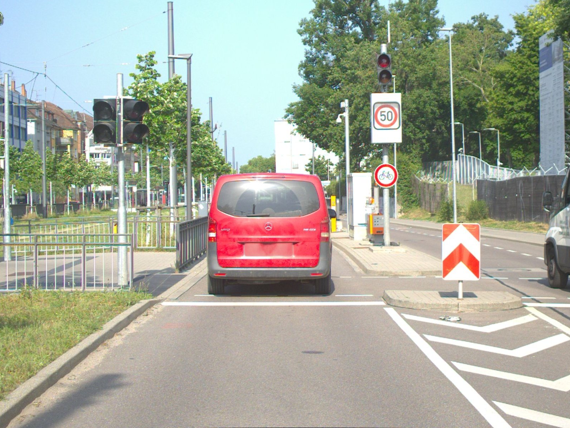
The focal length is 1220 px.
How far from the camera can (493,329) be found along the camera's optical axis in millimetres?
13976

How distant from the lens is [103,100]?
2001cm

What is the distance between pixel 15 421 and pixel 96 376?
2411 mm

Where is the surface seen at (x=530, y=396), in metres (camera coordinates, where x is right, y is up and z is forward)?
(1.88, -1.38, 9.31)

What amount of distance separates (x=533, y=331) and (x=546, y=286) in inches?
286

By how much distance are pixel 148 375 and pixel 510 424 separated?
11.1 feet

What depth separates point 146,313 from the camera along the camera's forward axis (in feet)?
48.5

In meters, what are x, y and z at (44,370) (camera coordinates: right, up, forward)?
(-1.92, -1.23, 9.75)

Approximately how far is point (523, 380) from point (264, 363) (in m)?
2.39

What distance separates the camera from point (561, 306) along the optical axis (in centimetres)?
1700

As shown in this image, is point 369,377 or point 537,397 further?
point 369,377

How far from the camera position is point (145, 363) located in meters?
11.0

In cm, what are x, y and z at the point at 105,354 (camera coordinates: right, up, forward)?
(-170, -132, 1158)

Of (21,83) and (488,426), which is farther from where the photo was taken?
(21,83)

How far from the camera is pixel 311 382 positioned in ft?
32.8

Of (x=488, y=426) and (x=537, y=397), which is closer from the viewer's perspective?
(x=488, y=426)

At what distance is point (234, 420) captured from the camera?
330 inches

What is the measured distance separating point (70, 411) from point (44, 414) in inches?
7.7

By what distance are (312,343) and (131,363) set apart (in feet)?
8.00

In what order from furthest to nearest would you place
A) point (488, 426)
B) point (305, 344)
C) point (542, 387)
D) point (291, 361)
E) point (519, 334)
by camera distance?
point (519, 334), point (305, 344), point (291, 361), point (542, 387), point (488, 426)

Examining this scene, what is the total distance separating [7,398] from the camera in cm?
825

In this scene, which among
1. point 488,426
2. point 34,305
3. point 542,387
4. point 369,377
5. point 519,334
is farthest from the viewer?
point 34,305

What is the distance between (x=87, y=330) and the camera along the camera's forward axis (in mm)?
12727
